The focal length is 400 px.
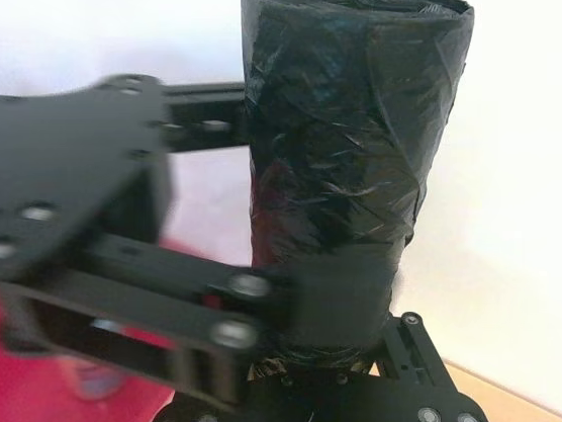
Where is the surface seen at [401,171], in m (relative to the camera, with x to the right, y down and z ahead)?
(0.026, -0.009, 0.085)

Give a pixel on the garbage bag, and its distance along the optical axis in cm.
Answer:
(349,135), 7.9 cm

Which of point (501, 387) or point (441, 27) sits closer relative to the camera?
point (441, 27)

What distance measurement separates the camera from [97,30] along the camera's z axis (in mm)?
267

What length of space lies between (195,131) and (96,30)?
0.202 m

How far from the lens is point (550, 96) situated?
0.537 feet

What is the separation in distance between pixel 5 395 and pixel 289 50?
330mm

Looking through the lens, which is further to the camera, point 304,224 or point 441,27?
point 304,224

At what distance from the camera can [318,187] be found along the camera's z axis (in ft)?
0.287

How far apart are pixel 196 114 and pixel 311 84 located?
0.052m

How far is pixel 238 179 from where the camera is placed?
281 mm

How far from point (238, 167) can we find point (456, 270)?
6.06 inches

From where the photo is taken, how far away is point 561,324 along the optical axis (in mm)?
212

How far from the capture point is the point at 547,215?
0.617 ft

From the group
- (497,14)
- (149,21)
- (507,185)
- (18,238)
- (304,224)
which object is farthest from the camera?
(149,21)

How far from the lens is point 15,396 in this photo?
11.18 inches

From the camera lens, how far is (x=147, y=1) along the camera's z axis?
9.29 inches

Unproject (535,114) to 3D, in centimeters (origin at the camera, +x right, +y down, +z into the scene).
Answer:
(11.1, -4.2, 17.0)
